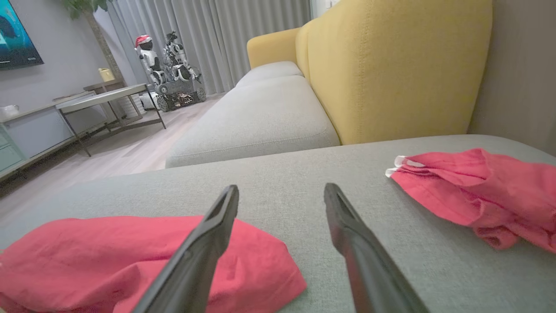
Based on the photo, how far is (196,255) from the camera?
0.07 metres

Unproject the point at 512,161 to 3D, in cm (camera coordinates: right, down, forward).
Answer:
(27.5, -1.4, 23.8)

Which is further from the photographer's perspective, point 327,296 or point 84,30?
point 84,30

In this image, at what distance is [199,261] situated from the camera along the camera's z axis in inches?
2.71

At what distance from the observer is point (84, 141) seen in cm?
249.4

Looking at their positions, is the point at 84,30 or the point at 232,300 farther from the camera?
the point at 84,30

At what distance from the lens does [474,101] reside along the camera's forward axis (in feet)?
1.64

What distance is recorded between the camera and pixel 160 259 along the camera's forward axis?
202 millimetres

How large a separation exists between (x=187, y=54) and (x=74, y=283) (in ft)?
13.23

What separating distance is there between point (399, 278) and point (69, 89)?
11.720ft

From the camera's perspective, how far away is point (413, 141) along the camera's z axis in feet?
1.40

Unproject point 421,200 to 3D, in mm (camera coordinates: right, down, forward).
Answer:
(154, 29, 227)

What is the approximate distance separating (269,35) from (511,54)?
8.973 feet

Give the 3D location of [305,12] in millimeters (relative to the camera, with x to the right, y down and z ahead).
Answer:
(412, -2428, 3160)

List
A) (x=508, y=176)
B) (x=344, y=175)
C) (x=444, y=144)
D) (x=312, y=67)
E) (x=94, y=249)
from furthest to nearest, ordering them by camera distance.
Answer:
(x=312, y=67), (x=444, y=144), (x=344, y=175), (x=94, y=249), (x=508, y=176)

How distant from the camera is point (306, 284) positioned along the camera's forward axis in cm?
19.7

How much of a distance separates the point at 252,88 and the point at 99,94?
95.43 inches

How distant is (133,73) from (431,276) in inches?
180.67

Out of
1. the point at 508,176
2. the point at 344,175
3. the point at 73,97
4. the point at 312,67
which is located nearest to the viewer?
the point at 508,176

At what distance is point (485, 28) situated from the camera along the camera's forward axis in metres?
0.42

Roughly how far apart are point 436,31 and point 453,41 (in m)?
0.05

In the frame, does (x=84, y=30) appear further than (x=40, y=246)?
Yes

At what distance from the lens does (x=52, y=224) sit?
27.0 cm
